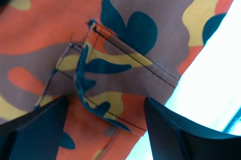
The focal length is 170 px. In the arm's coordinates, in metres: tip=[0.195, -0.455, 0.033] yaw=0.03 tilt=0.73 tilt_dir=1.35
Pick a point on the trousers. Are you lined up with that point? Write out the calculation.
Trousers: pixel (39, 25)
Where the gripper would land if it went straight down: (106, 100)
Gap right in the image ≈ -0.051 m
Gap up in the image ≈ 0.061 m
Image right, in the arm's axes = (cos(yaw), sin(yaw)) = (cos(0.03), sin(0.03)) = (1.000, 0.030)
Image up, in the arm's axes = (-sin(yaw), cos(yaw)) = (-0.030, 1.000)
Move = gap right × image right + gap up × image up = -0.051 × (1.000, 0.030) + 0.061 × (-0.030, 1.000) = (-0.053, 0.059) m
Target = tip + move = (0.195, -0.455) + (-0.053, 0.059) = (0.142, -0.396) m
Distance to move = √((-0.053)² + 0.059²) = 0.079 m
Lined up (within 0.02 m)? 0.079 ≥ 0.02, so no
